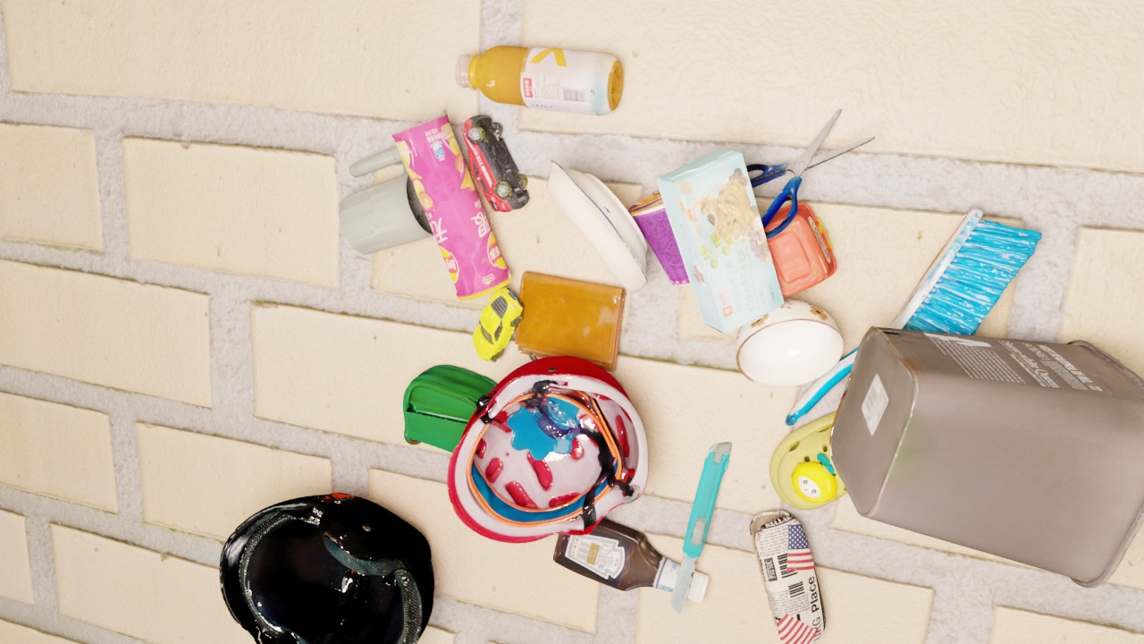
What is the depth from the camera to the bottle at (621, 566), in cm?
104.1
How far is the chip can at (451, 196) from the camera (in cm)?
97.5
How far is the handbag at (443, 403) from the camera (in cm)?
106.6
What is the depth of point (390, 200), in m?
0.977
